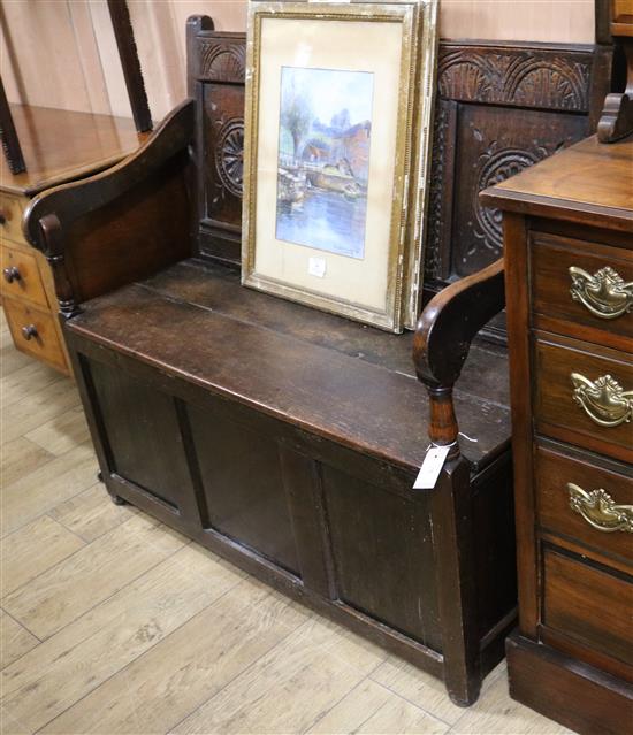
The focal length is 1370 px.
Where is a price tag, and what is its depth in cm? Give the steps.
Location: (432, 467)
Edges: (419, 489), (443, 446)
Size in pixels = √((443 - 419)² + (489 - 446)²) = 49 px
True size ≈ 9.5 cm
Distance = focal length · true size / size in pixels = 1370 · 9.5 / 49 = 265.6 cm
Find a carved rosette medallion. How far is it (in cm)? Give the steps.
Location: (493, 176)
Edges: (483, 244), (511, 148)
Size in pixels = √((511 - 483)² + (244 - 148)²) = 100 px
True size ≈ 21.9 cm
Distance = focal length · true size / size in pixels = 1370 · 21.9 / 100 = 300.0 cm
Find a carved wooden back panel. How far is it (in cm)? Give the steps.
Location: (465, 151)
Edges: (199, 154), (593, 120)
Size in pixels = √((593 - 199)² + (154 - 120)²) = 395 px
True size ≈ 87.7 cm
Distance = focal length · true size / size in pixels = 1370 · 87.7 / 395 = 304.2 cm
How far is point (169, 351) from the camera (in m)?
3.261
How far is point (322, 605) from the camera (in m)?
3.216
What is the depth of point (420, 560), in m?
2.894
